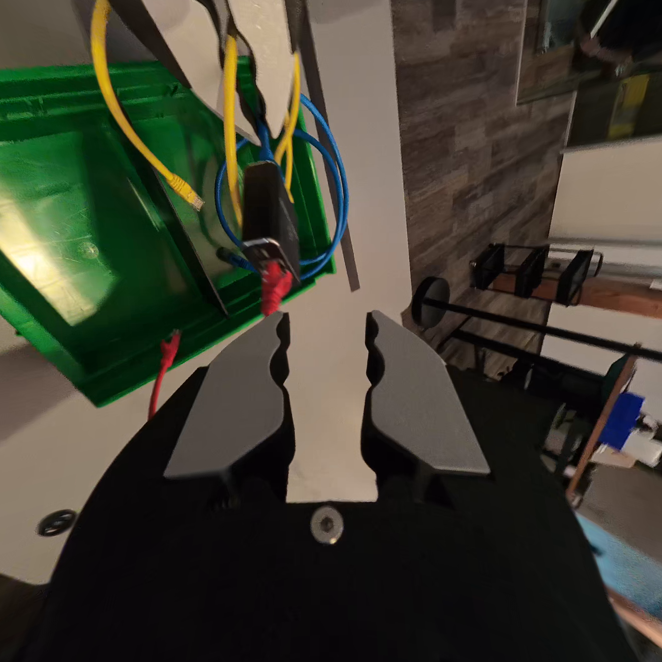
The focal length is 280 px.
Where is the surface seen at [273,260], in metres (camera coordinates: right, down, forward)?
(-0.034, -0.042, 0.163)

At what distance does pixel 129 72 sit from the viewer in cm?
18.8

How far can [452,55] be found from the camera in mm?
1479

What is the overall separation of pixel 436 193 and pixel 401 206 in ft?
4.769

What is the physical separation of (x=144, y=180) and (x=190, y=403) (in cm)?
29.3

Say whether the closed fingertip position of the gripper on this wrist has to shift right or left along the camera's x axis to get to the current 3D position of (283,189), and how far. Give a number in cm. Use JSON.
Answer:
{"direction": "left", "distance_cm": 2.7}

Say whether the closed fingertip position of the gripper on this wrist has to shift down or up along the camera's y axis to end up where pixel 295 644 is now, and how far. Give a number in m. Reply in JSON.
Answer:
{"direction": "down", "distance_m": 0.050}

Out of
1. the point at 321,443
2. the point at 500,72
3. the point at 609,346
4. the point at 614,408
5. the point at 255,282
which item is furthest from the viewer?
the point at 500,72

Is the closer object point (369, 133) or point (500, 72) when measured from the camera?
point (369, 133)

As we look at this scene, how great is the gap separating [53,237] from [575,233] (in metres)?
4.358

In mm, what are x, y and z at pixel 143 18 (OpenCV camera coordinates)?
(-88, -147, 131)

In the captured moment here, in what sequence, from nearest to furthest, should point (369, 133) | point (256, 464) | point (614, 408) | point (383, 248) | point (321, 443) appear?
point (256, 464) → point (369, 133) → point (383, 248) → point (321, 443) → point (614, 408)

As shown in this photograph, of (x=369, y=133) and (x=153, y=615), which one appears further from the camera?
(x=369, y=133)

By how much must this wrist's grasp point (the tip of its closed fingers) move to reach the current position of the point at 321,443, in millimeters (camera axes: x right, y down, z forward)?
(-21, 276, 518)

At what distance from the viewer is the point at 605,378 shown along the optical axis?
5.754 ft

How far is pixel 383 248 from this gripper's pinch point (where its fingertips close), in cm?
44.8

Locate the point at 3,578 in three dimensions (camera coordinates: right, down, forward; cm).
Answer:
(-105.2, 79.6, 89.2)

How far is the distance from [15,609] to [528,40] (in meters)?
3.902

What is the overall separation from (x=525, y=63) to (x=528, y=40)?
11.4 cm

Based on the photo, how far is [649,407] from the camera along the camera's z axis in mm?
3999

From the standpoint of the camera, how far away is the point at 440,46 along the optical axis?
140.7cm

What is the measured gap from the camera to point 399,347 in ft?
0.337

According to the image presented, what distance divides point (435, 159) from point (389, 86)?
4.776 ft

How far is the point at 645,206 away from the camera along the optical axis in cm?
267.8

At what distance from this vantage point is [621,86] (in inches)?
96.22

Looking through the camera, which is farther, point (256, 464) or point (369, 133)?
point (369, 133)

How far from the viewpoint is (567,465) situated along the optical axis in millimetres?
2065
